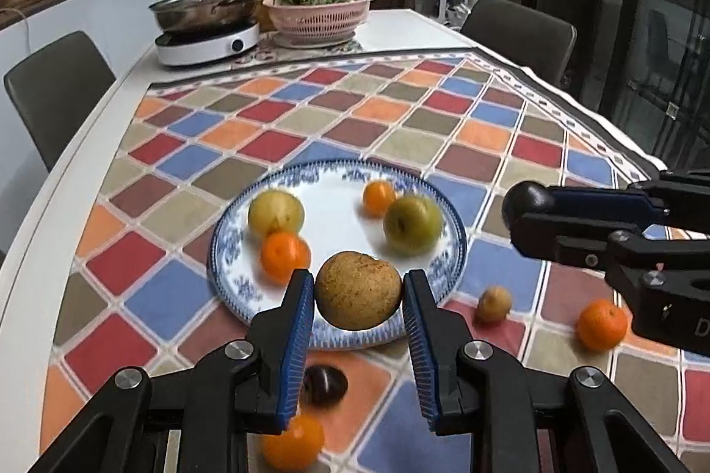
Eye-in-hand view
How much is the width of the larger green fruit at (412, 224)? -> 1.9 in
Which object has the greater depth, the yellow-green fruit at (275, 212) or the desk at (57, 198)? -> The desk
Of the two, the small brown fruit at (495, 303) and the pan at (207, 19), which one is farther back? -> The pan
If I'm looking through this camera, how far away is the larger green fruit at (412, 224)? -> 11.3 in
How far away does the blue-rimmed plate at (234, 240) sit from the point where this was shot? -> 12.3 in
